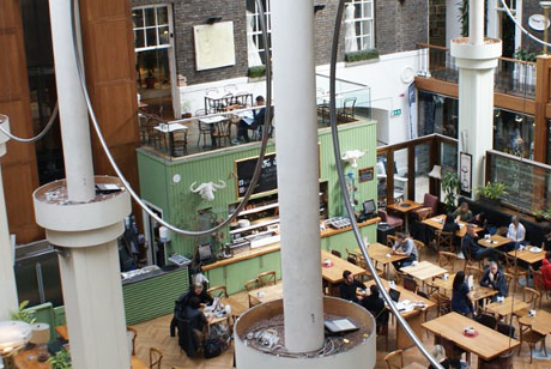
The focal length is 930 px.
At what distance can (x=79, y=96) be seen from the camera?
8322 mm

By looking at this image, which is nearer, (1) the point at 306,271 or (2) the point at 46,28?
(1) the point at 306,271

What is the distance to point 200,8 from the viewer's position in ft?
61.2

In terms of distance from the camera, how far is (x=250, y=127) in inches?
646

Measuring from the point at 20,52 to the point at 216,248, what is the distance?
4505 mm

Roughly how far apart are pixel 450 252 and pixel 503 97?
4.34m

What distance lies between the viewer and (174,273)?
15112 mm

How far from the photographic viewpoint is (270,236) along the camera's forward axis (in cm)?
1625

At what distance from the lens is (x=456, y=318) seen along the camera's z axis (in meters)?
12.6

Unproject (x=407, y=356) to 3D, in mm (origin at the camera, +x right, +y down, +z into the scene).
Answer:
(1904, 2456, 13374)

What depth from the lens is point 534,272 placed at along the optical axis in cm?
1477

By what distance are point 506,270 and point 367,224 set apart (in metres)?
2.63

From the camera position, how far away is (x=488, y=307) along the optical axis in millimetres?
13722

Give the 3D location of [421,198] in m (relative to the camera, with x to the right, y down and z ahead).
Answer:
(3.16, 0.30, 20.00)

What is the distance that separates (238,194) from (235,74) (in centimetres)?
386

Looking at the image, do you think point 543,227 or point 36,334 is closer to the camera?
point 36,334

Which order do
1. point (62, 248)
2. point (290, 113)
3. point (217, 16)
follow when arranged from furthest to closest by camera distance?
1. point (217, 16)
2. point (62, 248)
3. point (290, 113)

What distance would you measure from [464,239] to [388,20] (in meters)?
7.53

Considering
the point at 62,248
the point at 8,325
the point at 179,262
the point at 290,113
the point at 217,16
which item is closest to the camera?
the point at 290,113

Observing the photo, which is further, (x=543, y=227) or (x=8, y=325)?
(x=543, y=227)

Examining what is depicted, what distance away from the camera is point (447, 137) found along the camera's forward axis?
18.9 metres

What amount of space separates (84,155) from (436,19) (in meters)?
15.9

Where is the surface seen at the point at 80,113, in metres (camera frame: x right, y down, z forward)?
(-1.72, -0.64, 8.36)
